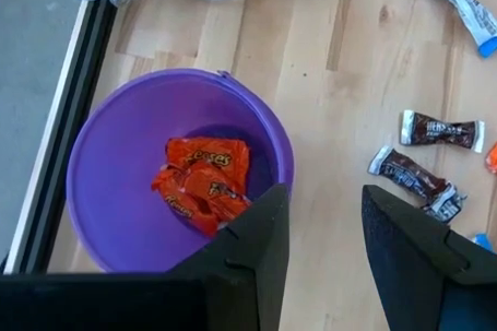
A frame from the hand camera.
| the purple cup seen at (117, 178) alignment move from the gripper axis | left: 5.9 in; down: 2.7 in |
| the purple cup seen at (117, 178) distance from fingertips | 8.7 in |
